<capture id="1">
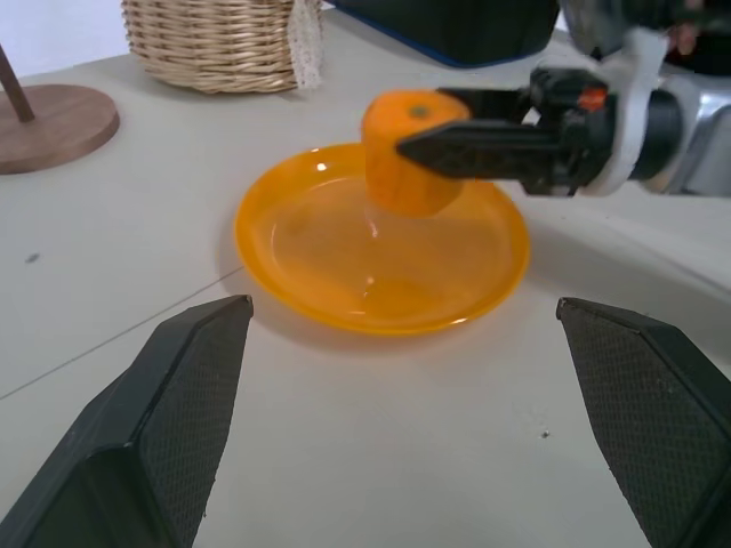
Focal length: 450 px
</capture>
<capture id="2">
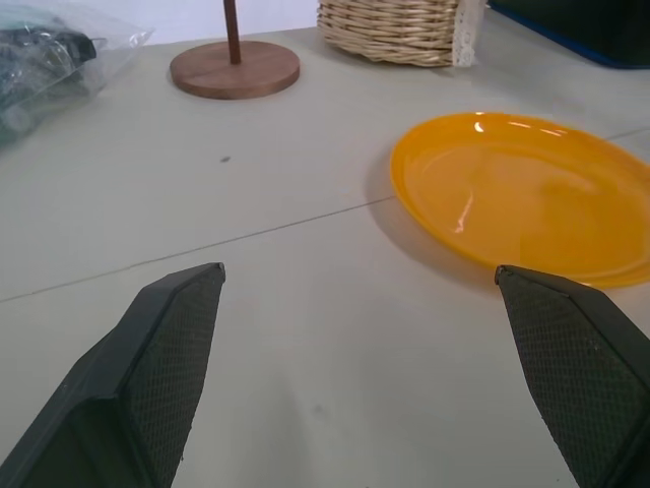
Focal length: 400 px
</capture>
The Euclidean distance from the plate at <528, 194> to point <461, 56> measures 22 centimeters.
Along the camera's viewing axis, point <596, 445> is 6 centimeters out.
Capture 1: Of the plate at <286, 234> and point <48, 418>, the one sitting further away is the plate at <286, 234>.
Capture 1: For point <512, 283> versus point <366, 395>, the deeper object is point <512, 283>.
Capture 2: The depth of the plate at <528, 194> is 28 centimeters.
